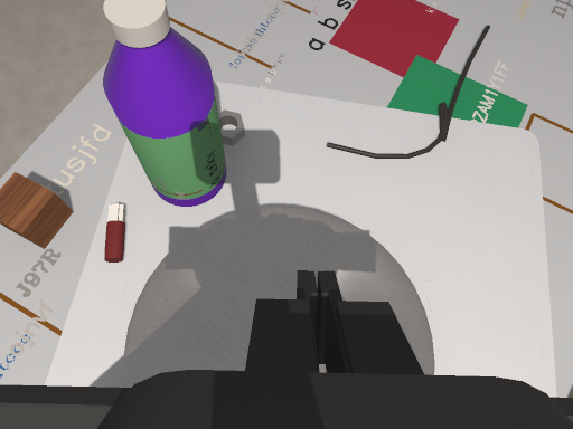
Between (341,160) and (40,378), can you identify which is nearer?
(40,378)

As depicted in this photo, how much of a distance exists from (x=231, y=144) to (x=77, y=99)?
0.486ft

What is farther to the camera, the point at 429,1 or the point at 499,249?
the point at 429,1

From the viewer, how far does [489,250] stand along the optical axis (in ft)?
1.237

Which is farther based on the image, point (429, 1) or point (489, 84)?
point (429, 1)

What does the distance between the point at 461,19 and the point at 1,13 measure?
1.705m

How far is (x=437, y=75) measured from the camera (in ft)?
1.462

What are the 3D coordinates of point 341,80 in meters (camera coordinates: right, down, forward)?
(0.053, -0.128, 0.438)

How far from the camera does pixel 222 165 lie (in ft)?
1.190

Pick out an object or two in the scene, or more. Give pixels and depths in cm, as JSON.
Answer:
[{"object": "block", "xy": [31, 210], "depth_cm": 33.5}, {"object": "plate", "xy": [251, 265], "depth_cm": 35.7}, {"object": "plug", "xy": [115, 234], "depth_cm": 35.4}, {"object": "nut", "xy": [235, 122], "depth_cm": 40.4}, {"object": "bottle", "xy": [165, 102], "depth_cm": 25.8}]

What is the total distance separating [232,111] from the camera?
0.416m

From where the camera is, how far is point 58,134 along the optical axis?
401 millimetres

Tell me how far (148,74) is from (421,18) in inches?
13.24

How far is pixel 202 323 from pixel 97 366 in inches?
3.11

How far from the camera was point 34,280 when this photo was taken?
0.352 meters

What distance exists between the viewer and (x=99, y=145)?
39.9cm

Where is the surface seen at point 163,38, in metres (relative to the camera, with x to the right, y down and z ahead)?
(-0.064, -0.092, 0.239)

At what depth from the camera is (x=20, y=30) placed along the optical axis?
5.177ft
